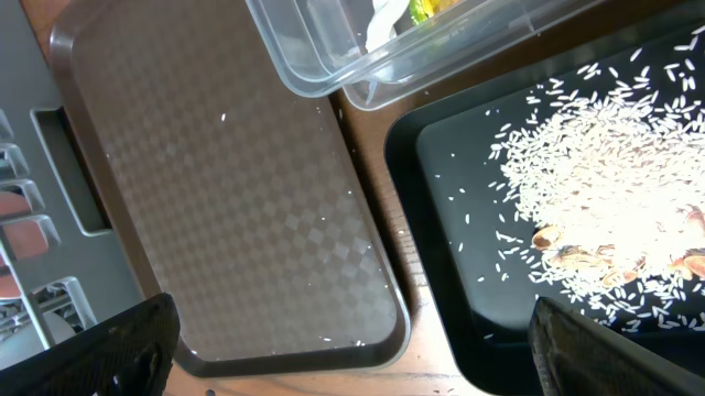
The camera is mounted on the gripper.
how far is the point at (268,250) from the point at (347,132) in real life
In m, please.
0.13 m
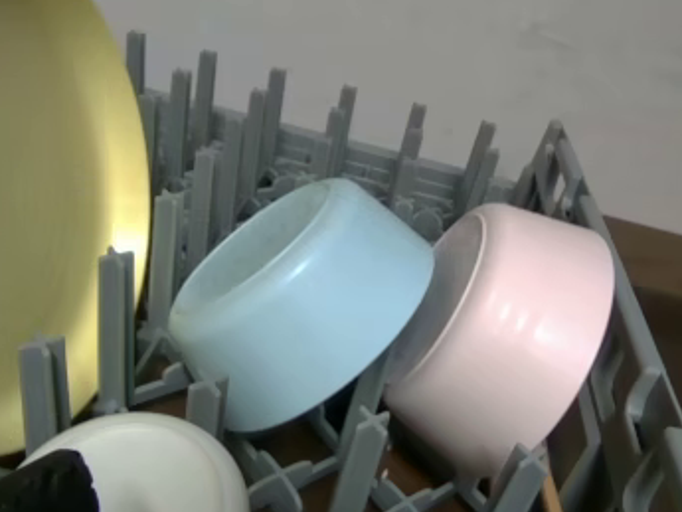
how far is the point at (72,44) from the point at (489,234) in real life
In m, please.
0.20 m
